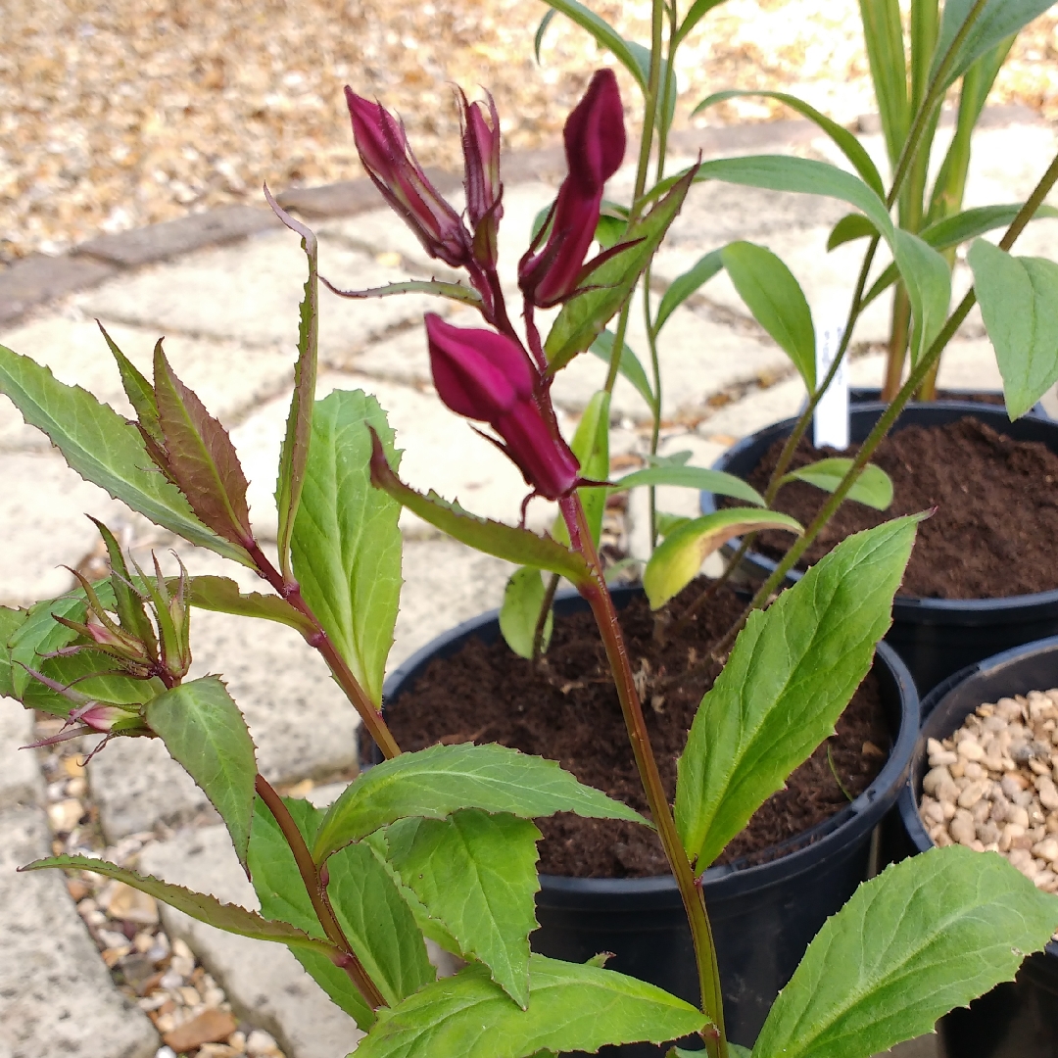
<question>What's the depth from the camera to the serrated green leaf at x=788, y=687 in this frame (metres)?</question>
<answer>0.43</answer>
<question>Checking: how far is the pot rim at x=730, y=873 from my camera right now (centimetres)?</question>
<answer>51</answer>
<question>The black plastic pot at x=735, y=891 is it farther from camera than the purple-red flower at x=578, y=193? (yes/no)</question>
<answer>Yes</answer>
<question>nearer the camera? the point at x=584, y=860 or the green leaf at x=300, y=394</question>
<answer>green leaf at x=300, y=394</answer>
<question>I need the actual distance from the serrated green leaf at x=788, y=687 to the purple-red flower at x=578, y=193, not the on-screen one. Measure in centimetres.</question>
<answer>14</answer>
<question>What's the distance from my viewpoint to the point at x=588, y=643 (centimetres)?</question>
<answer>64</answer>
